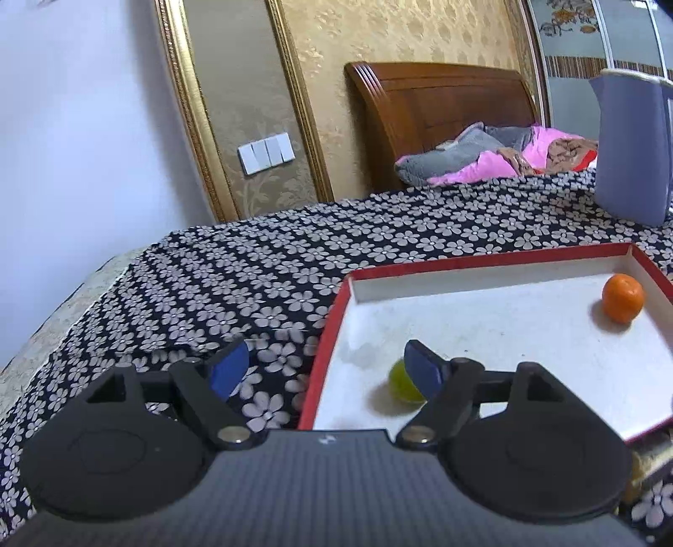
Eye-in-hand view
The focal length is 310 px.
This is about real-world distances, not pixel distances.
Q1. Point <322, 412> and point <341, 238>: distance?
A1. 29.1 cm

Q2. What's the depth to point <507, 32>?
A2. 162.3 cm

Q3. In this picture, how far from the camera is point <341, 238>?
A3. 44.4 cm

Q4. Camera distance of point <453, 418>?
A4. 6.2 cm

